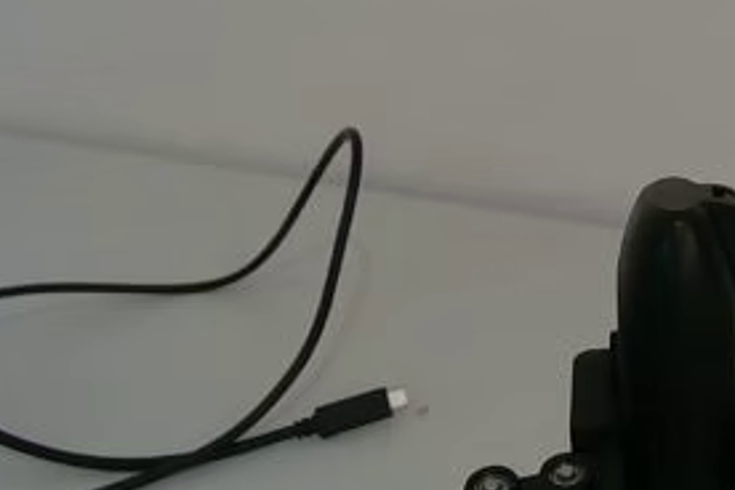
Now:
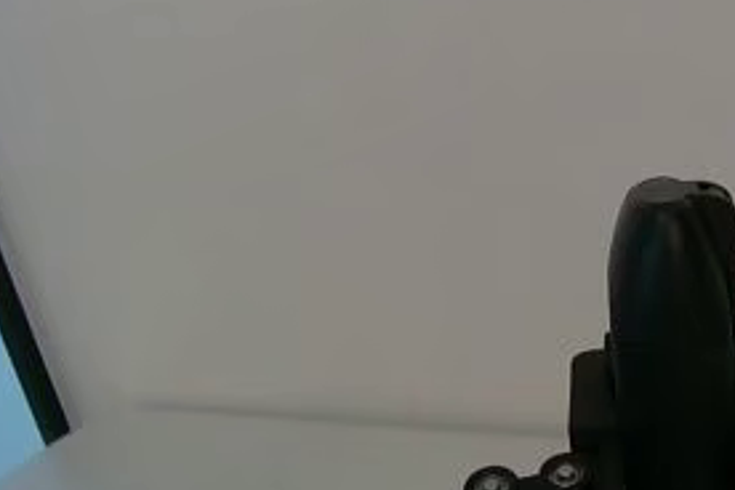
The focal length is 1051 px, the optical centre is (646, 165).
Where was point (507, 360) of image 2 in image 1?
[247, 77]
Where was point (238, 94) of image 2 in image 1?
out of view
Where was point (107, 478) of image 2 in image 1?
out of view
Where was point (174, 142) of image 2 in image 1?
out of view
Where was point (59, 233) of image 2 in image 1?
out of view
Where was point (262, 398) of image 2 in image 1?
out of view
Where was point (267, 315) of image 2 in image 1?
out of view
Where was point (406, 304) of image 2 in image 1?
out of view
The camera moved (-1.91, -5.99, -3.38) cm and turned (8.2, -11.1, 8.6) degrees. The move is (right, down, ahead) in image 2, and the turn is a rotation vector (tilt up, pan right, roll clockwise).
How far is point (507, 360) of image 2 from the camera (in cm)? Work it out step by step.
In image 1: (247, 77)
Lens distortion: small
Corrected for the turn = (247, 77) rotated by (-8.2, 11.1, -8.6) degrees = (469, 271)
Parallax in y = 271 - 360 = -89 px
Pixels from centre = 271 - 165 = 106 px
Depth = (focal length * move down - pixels from centre * move ahead) / parallax = (1051 * (-5.99) - 106 * (-3.38)) / (-89) = (-6295.49 - (-358.28)) / (-89) = -5937.21 / (-89) = 66.7 cm
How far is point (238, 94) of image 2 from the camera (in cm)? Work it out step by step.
In image 1: out of view, so can't triangulate
Estimated depth ≈ 65.6 cm
